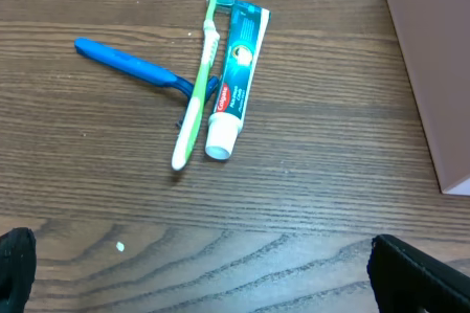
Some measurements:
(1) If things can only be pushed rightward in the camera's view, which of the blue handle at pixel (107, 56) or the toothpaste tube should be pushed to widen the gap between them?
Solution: the toothpaste tube
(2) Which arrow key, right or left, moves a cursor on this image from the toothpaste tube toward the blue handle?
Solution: left
